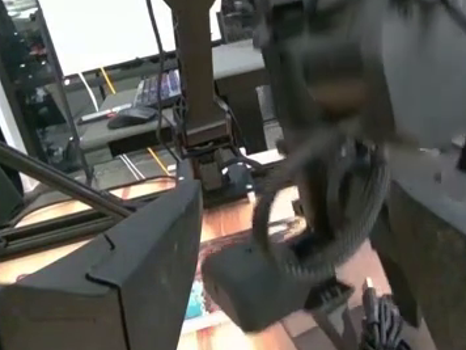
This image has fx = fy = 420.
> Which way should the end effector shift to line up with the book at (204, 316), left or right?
left
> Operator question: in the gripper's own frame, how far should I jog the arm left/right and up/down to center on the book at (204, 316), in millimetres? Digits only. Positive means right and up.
(-67, -272)
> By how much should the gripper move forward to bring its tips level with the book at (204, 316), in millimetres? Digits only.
226
